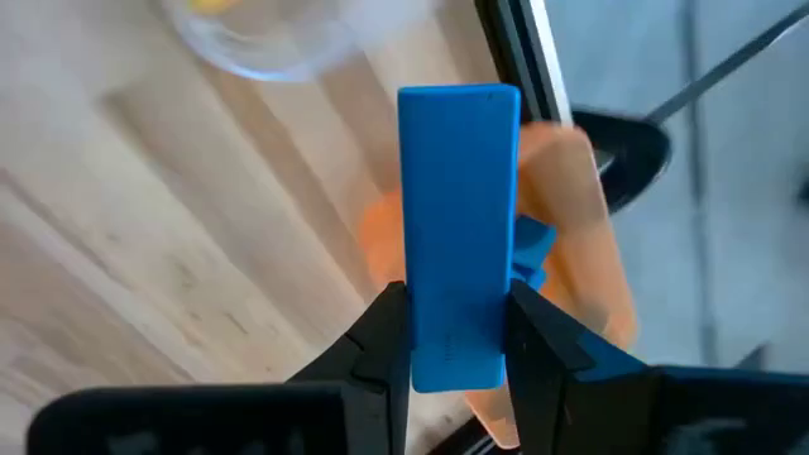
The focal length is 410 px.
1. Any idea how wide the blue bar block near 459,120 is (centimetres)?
2.3 cm
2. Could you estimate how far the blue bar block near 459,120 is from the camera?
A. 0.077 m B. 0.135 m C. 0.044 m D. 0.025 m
A.
